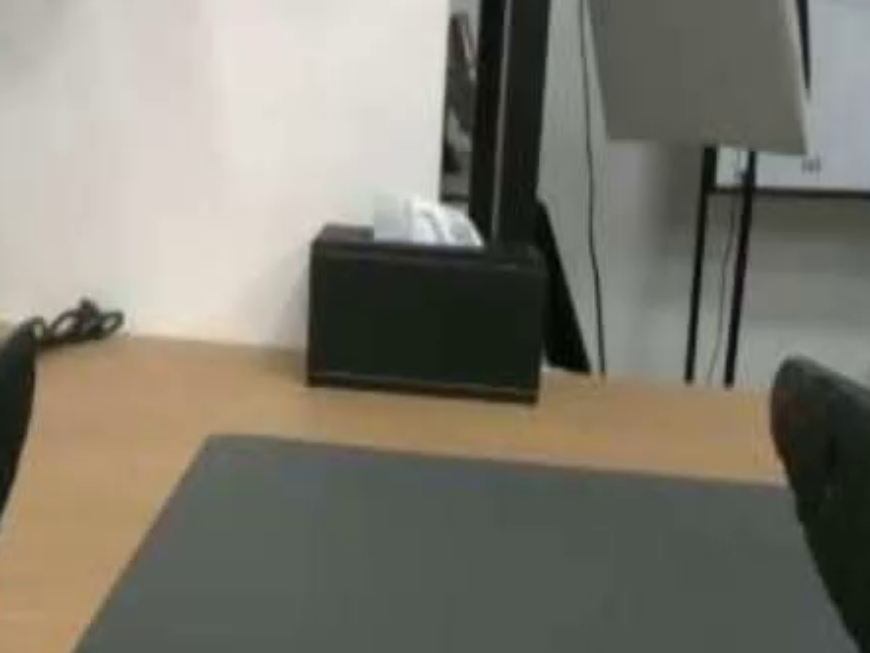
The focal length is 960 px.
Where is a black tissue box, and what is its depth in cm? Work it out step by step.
Location: (441, 321)
Edges: (309, 303), (544, 323)
Apparent size = sqrt((544 - 309)^2 + (323 - 303)^2) = 236 px
Actual size ≈ 20.2 cm
Distance = focal length * actual size / apparent size = 960 * 20.2 / 236 = 82.2 cm
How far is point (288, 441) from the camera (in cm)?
70.7
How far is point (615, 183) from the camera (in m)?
3.150
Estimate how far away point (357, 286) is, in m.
0.826
